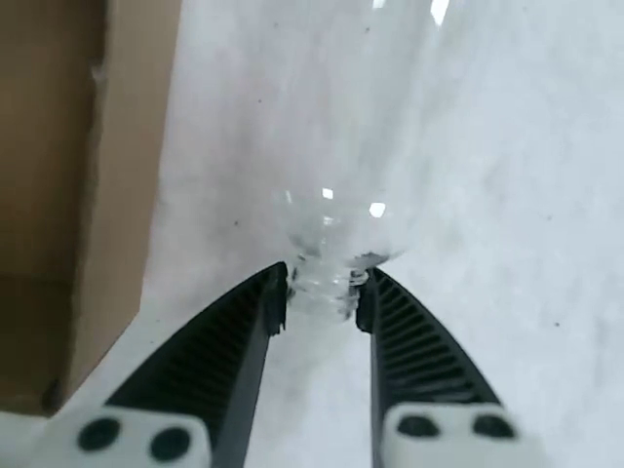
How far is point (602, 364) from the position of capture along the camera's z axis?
165mm

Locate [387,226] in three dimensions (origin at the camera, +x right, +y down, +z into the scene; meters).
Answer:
(0.024, -0.003, 0.152)

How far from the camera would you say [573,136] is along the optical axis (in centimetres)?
15.3

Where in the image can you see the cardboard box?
(108, 146)

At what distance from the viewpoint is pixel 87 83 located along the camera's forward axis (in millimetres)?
138

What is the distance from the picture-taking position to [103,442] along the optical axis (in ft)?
0.236

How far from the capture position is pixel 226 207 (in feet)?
0.481

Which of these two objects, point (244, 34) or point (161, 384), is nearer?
point (161, 384)

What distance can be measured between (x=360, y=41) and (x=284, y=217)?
0.062 meters

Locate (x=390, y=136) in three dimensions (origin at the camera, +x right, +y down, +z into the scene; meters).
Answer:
(0.024, -0.033, 0.147)

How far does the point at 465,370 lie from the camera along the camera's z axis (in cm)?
9.3

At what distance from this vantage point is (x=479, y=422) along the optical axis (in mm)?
77

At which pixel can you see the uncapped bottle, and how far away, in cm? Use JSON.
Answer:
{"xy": [341, 136], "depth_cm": 14.6}

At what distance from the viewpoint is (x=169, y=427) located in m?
0.075

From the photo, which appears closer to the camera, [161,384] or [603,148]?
[161,384]

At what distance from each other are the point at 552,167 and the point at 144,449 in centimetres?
14.9

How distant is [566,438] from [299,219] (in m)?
0.132

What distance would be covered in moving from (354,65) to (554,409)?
0.145m

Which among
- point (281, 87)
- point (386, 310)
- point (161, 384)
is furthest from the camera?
point (281, 87)
